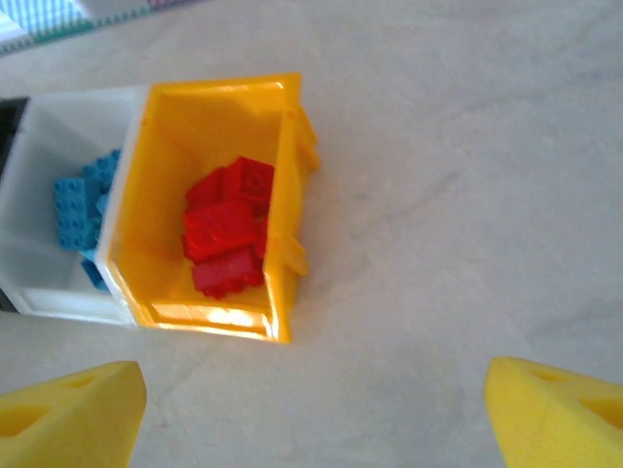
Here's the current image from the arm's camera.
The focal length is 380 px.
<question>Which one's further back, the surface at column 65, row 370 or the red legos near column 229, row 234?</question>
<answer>The surface at column 65, row 370.</answer>
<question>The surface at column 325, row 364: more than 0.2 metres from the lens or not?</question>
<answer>Yep.</answer>
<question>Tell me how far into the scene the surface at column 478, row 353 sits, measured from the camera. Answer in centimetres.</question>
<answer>25.4 centimetres.</answer>
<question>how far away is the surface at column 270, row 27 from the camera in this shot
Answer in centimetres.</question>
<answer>38.5 centimetres.</answer>
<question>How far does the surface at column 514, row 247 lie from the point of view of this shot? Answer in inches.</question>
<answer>10.5 inches.</answer>
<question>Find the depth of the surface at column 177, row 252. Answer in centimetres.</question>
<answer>31.7 centimetres.</answer>
